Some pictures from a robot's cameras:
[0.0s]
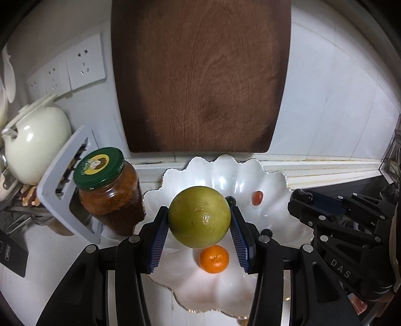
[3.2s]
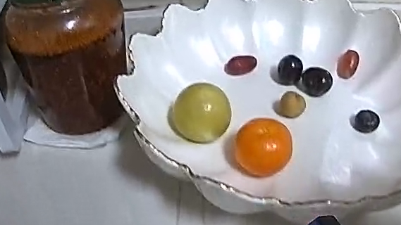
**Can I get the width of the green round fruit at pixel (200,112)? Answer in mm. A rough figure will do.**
49

